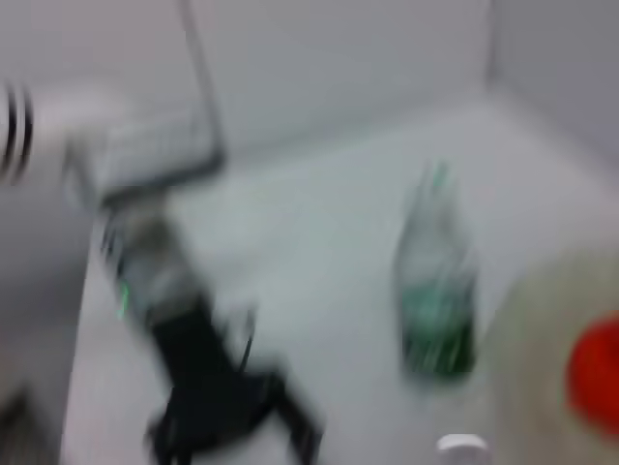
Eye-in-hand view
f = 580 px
Estimate, in the real 3D scene, the distance from the spot at pixel <506, 151> to the spot at pixel <412, 394>. (Unit: centimetres) Answer in JSON.

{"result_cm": 36.1}

How far into the scene is the spot at pixel <236, 426>, counting from the camera? (Unit: centimetres) Answer in JSON.

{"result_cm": 35.8}

Estimate the camera's range to the spot at pixel <574, 435>. (Unit: centimetres) Answer in JSON.

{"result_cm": 41.3}

Hey, which is nearer the camera, the spot at pixel <347, 214> or the spot at pixel <14, 394>? Answer in JSON.

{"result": "spot at pixel <347, 214>"}

The spot at pixel <506, 151> or the spot at pixel <439, 226>, which one's closer? Answer in JSON.

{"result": "spot at pixel <439, 226>"}

What's the depth to the spot at pixel <412, 394>? (Unit: centimetres) Answer in JSON.

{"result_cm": 47.1}

